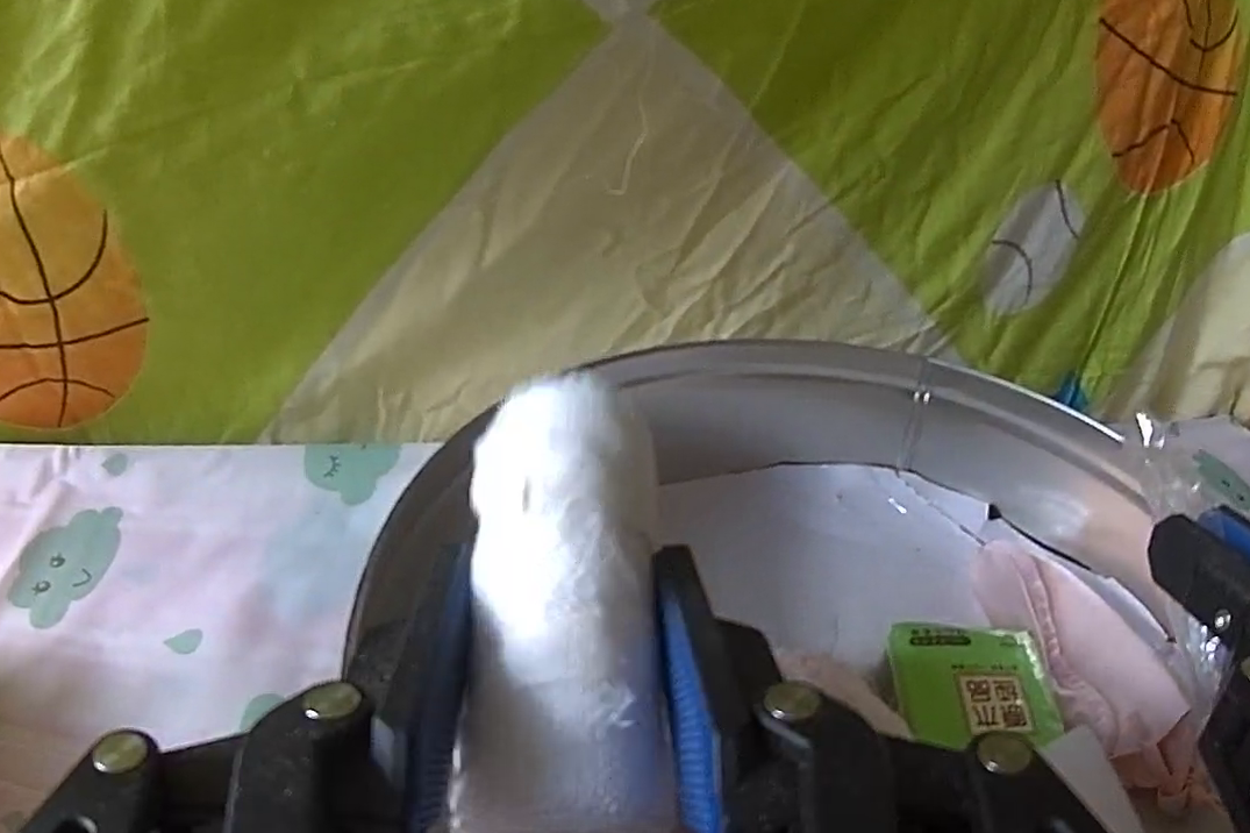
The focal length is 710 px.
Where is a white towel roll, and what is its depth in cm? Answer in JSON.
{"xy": [564, 741], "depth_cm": 8.7}
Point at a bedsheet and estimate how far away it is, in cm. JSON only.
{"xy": [176, 16], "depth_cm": 17.8}
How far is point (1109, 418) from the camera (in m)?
0.34
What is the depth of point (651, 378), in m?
0.25
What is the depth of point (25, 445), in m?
0.27
